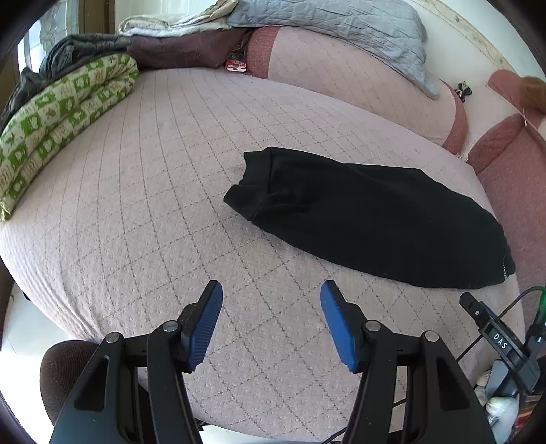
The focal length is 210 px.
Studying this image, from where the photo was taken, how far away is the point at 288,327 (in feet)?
0.54

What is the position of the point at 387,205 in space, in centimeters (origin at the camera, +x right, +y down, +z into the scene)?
(14.6, -3.0, 23.6)

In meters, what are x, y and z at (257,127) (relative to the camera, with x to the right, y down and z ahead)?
(-0.024, -0.170, 0.323)

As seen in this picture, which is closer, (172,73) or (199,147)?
(199,147)

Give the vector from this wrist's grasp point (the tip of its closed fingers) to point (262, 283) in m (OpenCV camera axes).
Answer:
(-0.008, 0.013, 0.052)

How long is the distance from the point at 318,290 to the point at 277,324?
0.165 feet

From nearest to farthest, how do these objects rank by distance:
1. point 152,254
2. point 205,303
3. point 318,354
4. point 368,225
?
point 205,303 → point 318,354 → point 152,254 → point 368,225

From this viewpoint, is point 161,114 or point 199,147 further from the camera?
point 161,114

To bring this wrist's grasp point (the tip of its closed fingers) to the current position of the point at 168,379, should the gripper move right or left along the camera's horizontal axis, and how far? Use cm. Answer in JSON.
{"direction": "left", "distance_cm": 3.1}

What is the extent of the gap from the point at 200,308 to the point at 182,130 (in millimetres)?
309

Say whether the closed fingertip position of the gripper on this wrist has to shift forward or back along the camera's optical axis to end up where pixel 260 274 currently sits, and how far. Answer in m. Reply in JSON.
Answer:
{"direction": "forward", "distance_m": 0.057}

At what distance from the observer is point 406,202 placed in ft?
0.81

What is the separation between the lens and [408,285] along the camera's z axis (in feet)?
0.67

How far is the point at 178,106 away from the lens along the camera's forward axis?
339 millimetres

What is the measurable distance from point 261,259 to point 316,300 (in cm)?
6.4

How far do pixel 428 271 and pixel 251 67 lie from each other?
68.2 centimetres

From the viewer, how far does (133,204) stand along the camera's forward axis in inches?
7.97

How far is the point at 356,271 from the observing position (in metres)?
0.21

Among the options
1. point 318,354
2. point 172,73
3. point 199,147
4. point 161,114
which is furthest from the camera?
point 172,73

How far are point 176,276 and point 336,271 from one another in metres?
0.15

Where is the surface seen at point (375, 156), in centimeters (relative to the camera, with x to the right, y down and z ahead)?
(19.0, -13.4, 33.7)

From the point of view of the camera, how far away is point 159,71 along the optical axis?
446mm

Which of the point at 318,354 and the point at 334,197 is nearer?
the point at 318,354

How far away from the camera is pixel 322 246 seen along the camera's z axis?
206mm

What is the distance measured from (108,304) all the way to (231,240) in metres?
0.14

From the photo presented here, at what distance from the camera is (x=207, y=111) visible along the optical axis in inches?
13.20

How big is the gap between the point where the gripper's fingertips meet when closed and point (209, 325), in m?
0.05
